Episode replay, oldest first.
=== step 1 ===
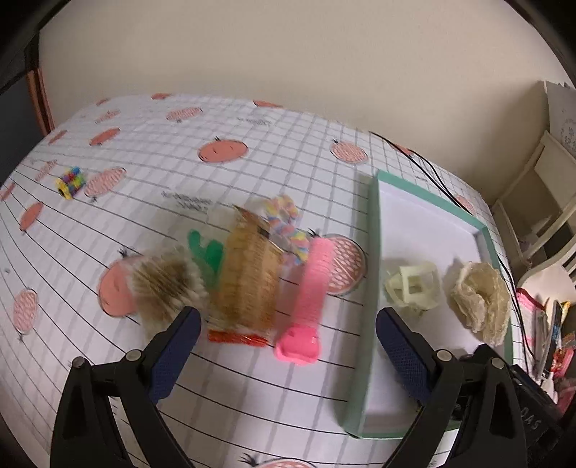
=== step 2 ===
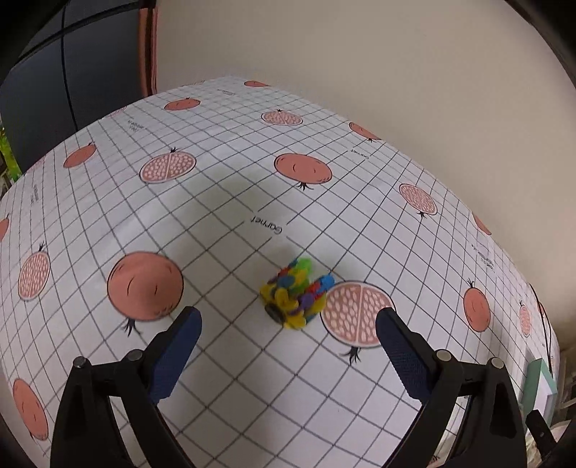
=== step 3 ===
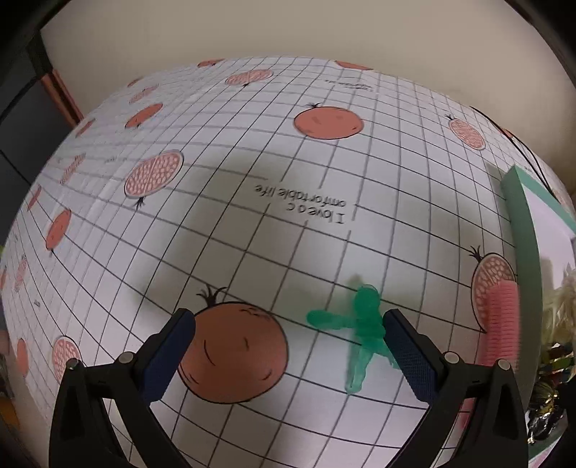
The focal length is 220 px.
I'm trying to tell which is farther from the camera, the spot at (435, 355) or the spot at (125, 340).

the spot at (125, 340)

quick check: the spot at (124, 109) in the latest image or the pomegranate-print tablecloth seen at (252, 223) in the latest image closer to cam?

the pomegranate-print tablecloth seen at (252, 223) in the latest image

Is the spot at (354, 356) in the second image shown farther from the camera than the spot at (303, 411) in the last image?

yes

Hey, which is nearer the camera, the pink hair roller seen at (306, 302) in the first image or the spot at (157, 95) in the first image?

the pink hair roller seen at (306, 302) in the first image

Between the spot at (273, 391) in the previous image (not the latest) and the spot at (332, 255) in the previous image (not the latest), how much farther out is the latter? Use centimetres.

7.0 cm

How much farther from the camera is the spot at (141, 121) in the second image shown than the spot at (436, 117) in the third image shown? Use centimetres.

7.7 cm

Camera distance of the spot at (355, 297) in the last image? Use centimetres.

12.2 cm

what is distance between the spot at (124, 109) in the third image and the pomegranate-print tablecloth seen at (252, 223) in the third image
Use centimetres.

42.4 cm

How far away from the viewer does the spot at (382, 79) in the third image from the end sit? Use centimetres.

32.2 cm

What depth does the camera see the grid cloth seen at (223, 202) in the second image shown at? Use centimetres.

20.7 cm

